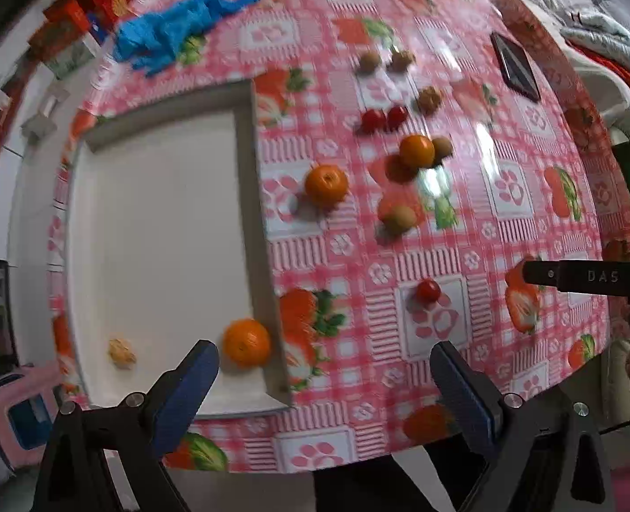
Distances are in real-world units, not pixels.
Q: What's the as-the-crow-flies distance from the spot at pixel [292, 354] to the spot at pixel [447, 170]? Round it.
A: about 0.23 m
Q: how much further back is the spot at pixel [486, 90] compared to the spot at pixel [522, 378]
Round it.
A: about 0.05 m
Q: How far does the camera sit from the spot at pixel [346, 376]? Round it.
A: about 0.22 m
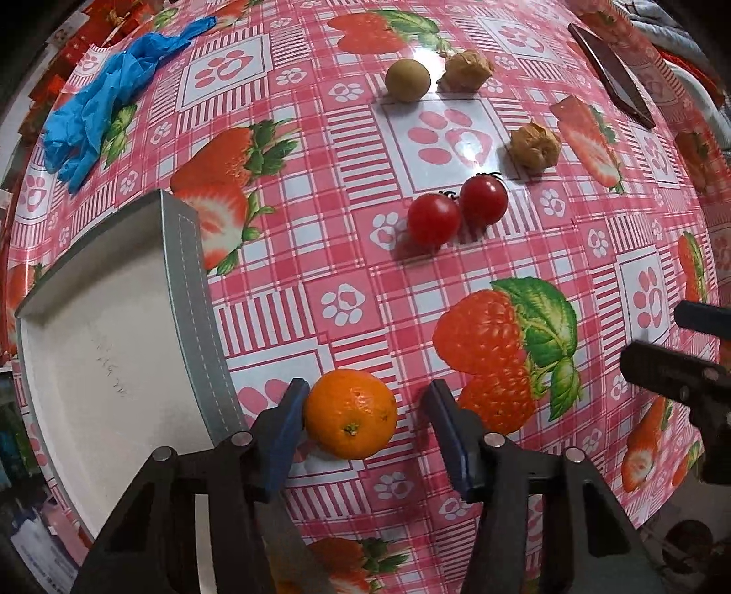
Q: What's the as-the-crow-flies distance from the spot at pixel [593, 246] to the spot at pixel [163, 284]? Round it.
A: about 0.25 m
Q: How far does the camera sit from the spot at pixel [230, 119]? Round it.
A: about 0.13 m
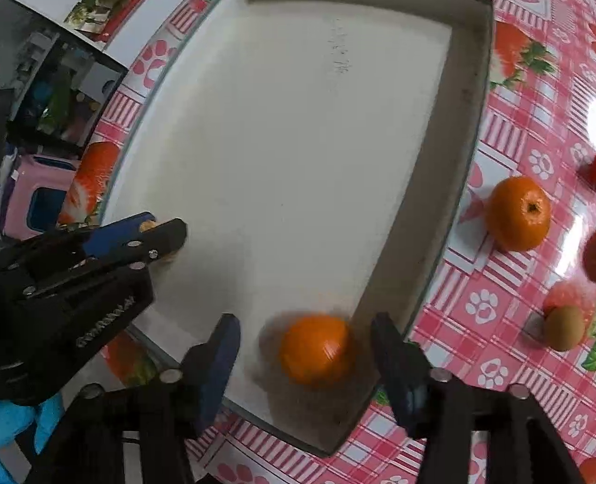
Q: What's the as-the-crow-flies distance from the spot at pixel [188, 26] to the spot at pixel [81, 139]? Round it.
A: about 1.41 m
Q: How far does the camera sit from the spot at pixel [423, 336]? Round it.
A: about 0.16 m
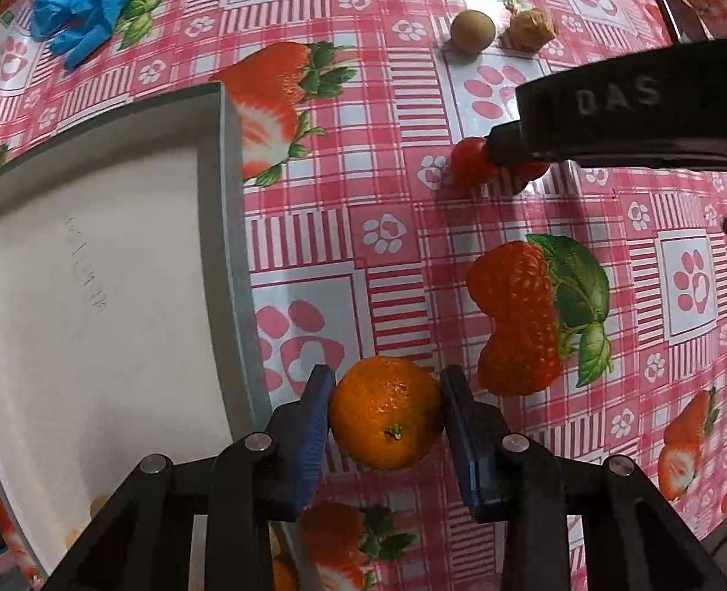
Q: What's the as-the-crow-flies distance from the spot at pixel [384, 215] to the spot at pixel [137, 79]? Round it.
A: about 0.18 m
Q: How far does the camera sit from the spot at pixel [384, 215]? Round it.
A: about 0.16 m
